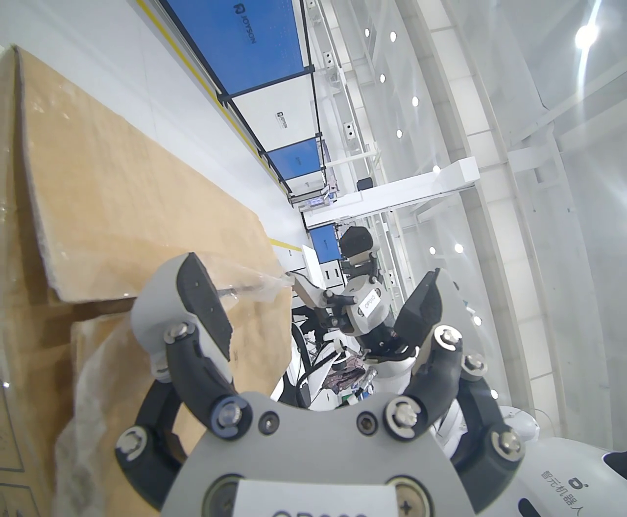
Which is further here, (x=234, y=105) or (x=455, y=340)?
(x=234, y=105)

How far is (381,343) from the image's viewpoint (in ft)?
0.892

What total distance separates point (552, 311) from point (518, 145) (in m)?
3.312

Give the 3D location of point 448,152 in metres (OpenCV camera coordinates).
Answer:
(2.845, -2.328, 5.080)

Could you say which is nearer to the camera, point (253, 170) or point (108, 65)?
point (108, 65)

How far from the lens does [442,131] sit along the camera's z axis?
507.5 centimetres

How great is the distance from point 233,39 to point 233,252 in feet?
8.586

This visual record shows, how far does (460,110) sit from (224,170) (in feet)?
15.617

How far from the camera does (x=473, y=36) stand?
13.665 ft

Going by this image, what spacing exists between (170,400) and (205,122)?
8.420 ft

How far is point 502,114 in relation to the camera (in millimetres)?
4253

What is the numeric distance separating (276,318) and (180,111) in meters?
2.051

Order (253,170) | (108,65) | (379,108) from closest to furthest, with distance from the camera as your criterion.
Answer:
(108,65) < (253,170) < (379,108)

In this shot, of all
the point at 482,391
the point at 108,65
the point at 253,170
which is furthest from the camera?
the point at 253,170

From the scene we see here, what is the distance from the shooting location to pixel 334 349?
1.985m

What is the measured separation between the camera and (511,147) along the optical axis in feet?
14.221

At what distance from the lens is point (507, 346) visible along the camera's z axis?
493.0 centimetres

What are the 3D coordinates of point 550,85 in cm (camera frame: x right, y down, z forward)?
(368.6, -276.6, 331.2)

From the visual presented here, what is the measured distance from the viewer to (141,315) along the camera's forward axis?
7.6 cm

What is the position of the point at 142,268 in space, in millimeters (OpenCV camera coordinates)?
(-84, 5, 108)

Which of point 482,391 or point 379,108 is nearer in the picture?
point 482,391

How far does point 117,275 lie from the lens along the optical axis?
0.302 feet

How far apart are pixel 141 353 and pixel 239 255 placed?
156 millimetres
